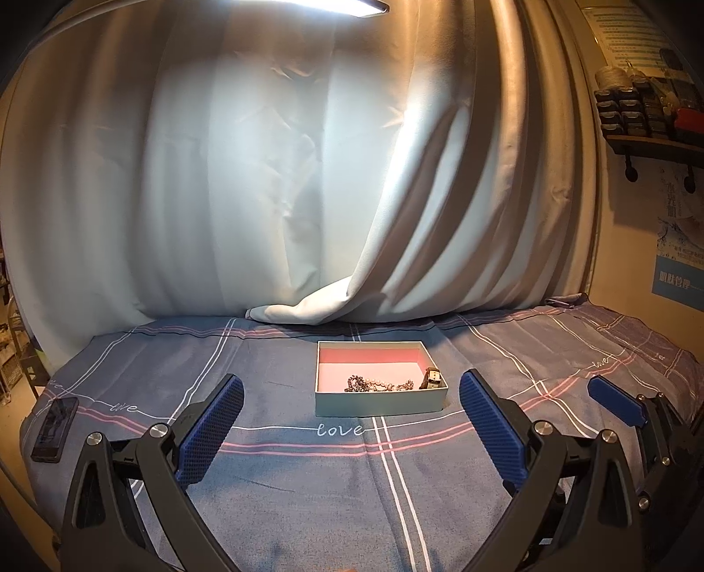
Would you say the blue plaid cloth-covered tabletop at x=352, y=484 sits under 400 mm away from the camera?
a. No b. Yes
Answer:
b.
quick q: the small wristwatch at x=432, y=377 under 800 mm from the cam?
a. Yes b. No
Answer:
a.
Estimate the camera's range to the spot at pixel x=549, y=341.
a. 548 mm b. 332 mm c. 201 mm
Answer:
a.
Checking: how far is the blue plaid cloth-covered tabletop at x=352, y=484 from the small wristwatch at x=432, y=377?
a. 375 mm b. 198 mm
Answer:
b.
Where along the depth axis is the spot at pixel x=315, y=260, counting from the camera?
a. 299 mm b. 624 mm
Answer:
b.
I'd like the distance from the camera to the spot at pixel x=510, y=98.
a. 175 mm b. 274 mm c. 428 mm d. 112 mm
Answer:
c.
